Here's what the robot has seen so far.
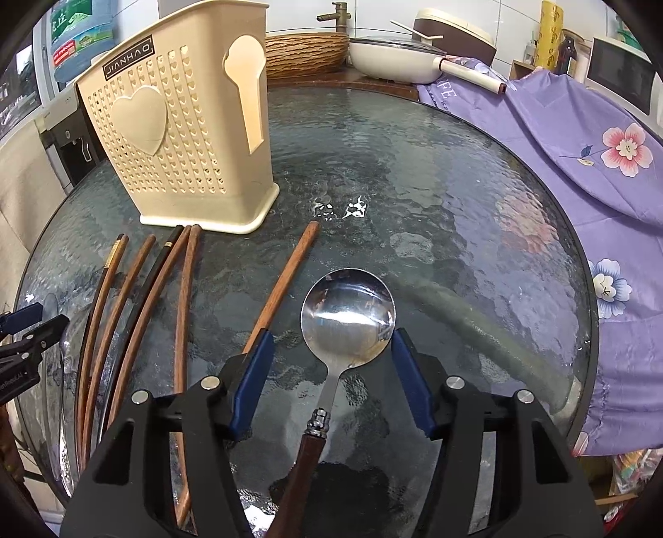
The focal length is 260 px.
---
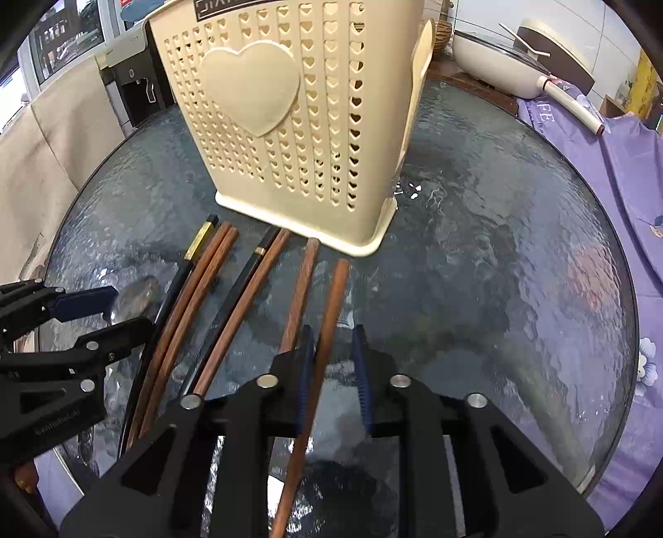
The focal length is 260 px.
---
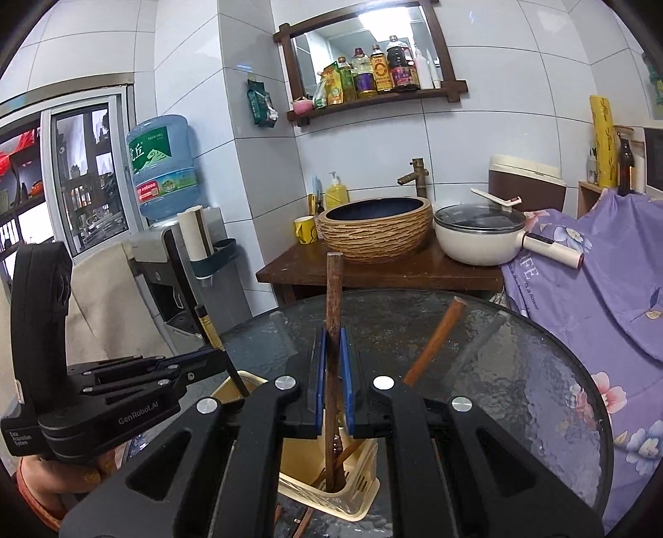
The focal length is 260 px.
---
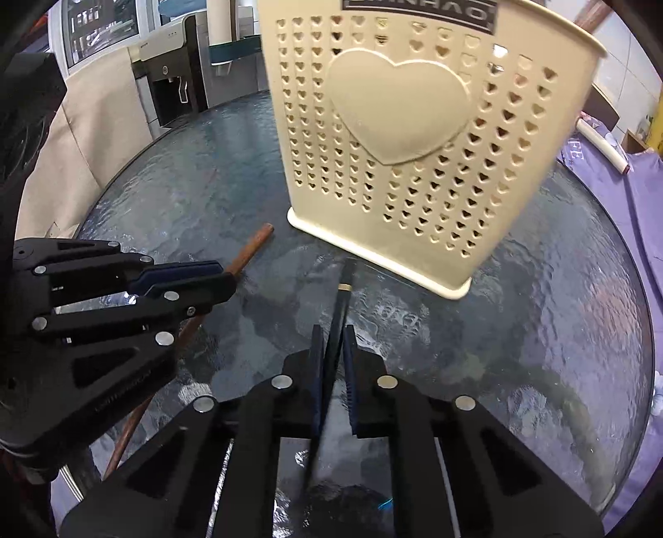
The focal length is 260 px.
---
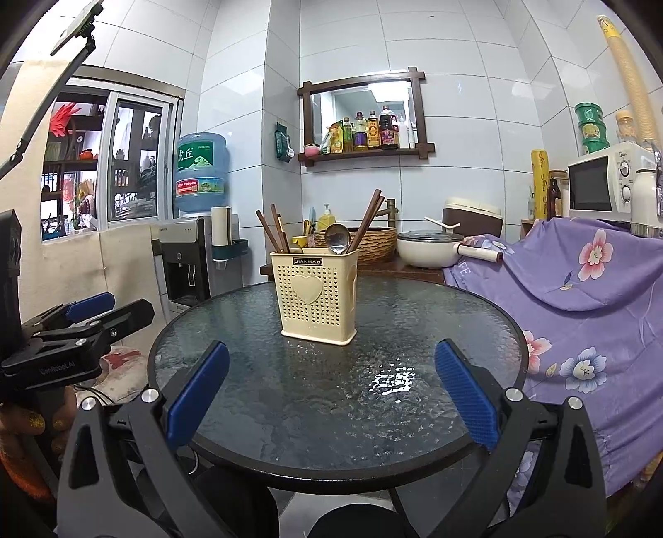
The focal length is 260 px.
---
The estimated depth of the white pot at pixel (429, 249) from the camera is 889mm.
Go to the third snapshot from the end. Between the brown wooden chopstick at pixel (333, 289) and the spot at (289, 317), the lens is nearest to the brown wooden chopstick at pixel (333, 289).
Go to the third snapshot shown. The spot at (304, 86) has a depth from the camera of 964mm.
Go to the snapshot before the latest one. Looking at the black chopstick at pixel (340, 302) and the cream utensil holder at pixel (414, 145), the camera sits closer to the cream utensil holder.
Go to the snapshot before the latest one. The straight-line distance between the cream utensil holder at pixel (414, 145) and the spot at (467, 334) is 109mm.
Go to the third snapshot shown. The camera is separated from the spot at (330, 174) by 1107mm.
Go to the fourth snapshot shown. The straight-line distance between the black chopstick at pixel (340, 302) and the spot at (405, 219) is 58mm.
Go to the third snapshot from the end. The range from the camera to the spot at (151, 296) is 909mm.
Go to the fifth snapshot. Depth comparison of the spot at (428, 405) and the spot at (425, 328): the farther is the spot at (425, 328).
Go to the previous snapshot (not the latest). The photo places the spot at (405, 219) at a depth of 124mm.
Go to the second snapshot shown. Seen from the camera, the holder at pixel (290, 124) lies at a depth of 97mm.
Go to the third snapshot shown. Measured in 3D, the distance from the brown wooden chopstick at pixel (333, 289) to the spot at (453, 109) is 1017mm.
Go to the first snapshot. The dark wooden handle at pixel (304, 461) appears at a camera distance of 84mm.
